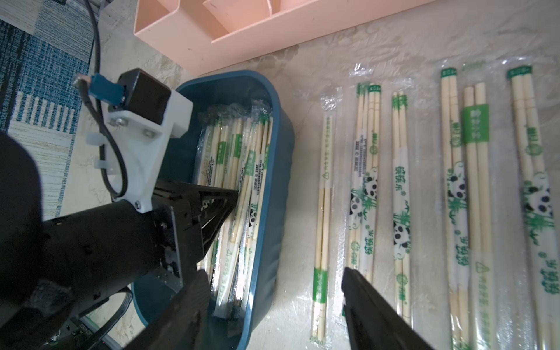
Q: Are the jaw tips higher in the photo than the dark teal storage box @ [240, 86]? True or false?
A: False.
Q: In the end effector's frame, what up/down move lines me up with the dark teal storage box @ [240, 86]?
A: Move 72 millimeters up.
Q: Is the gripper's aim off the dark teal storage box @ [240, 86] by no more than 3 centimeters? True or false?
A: False.
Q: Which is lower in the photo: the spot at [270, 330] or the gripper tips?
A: In the photo, the spot at [270, 330] appears lower than the gripper tips.
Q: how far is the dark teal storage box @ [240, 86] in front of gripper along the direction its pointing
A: The dark teal storage box @ [240, 86]: 155 millimeters.
